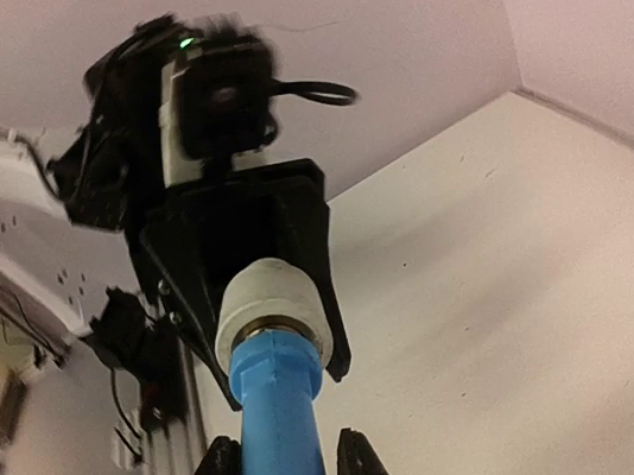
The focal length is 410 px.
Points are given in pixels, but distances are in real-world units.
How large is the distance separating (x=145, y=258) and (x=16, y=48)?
1.584 feet

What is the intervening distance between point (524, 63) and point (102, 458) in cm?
97.7

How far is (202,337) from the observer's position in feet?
0.467

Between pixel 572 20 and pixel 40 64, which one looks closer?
pixel 40 64

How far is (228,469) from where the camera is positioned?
72 millimetres

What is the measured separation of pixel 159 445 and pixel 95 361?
0.267 meters

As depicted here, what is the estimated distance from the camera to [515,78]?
69.9 cm

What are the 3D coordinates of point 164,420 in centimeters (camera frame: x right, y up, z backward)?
(-19.8, -24.2, -47.5)

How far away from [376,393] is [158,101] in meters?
0.348

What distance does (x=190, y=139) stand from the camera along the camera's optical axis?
146 mm

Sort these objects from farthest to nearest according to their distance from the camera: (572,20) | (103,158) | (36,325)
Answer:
(36,325), (572,20), (103,158)

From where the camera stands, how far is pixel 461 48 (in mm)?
632

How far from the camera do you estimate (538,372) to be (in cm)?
34.7

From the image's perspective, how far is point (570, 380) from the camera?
0.324 metres

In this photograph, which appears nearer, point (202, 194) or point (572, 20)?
point (202, 194)

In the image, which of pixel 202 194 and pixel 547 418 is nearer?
pixel 202 194

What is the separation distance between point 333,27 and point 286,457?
59.8 cm

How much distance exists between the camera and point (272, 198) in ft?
0.605

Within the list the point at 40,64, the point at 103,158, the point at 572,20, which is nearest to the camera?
the point at 103,158

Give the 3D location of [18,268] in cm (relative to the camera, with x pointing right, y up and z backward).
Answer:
(-33.9, -3.4, -37.9)

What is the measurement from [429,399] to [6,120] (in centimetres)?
65.8

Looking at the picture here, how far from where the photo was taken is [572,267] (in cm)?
40.5

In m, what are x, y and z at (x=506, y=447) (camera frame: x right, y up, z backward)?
(0.174, -0.187, -0.311)
